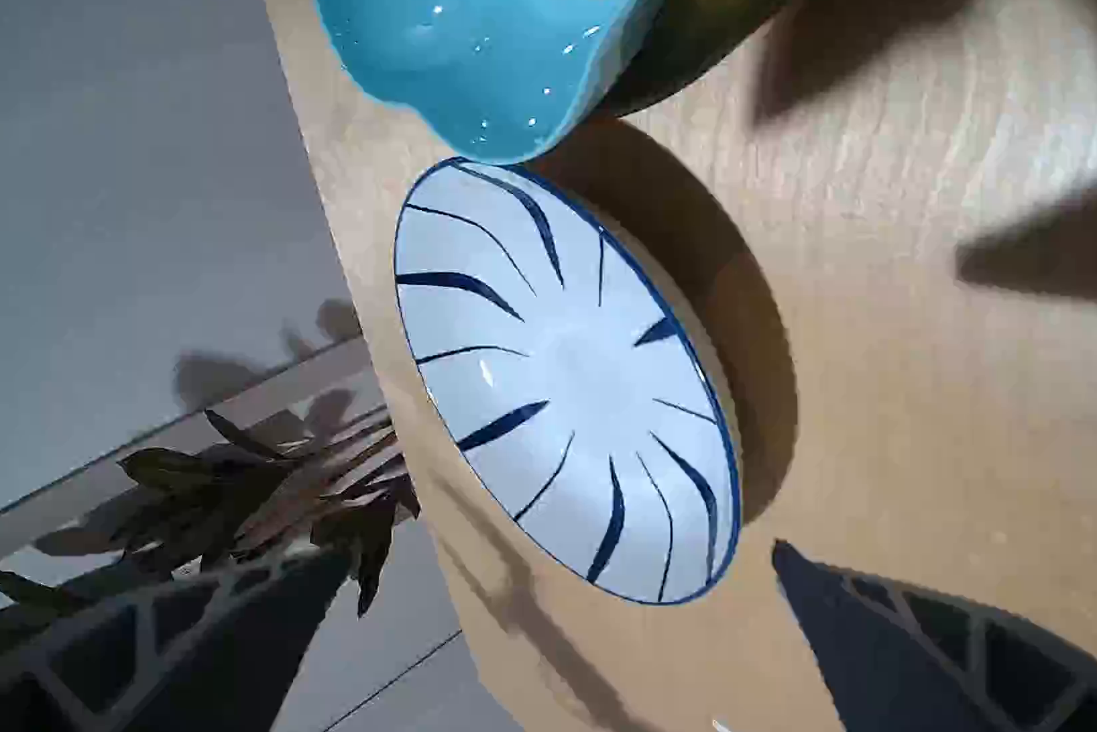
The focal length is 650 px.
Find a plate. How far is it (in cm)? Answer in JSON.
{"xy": [569, 370], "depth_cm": 29.5}
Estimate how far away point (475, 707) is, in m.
2.391
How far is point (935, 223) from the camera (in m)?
0.155
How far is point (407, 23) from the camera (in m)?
0.231
